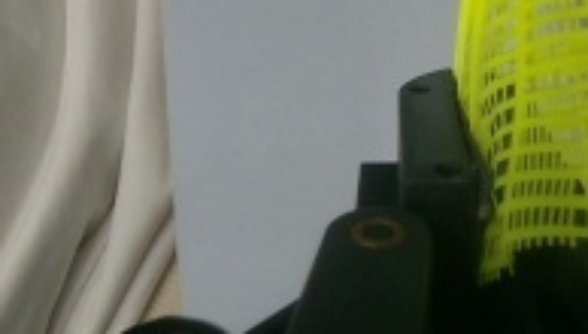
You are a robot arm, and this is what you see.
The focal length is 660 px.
[request] The spot at pixel (x=571, y=80) is how far from the camera?
[reply] Approx. 6.8 centimeters
[request] Please compare the spot at pixel (x=507, y=217) and the spot at pixel (x=65, y=299) and say which is nearer to the camera.
[reply] The spot at pixel (x=507, y=217)
[request] Would the spot at pixel (x=74, y=132) be more than 46 centimeters from the camera in this shot?
[reply] No
[request] Which is closest to the camera between the spot at pixel (x=171, y=329) and the spot at pixel (x=368, y=83)?
[reply] The spot at pixel (x=171, y=329)
